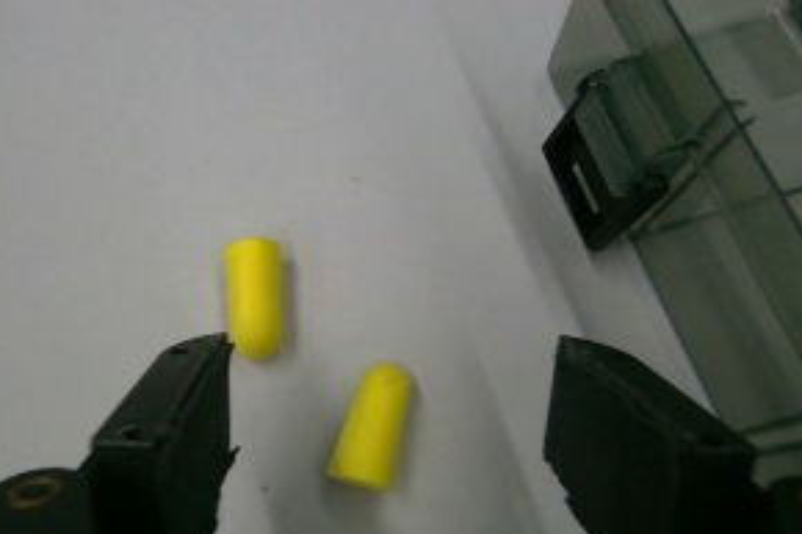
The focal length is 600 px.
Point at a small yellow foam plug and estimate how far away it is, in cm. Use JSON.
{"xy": [363, 463], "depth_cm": 11.1}
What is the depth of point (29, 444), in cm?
12.6
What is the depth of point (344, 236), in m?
0.138
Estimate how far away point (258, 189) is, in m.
0.142
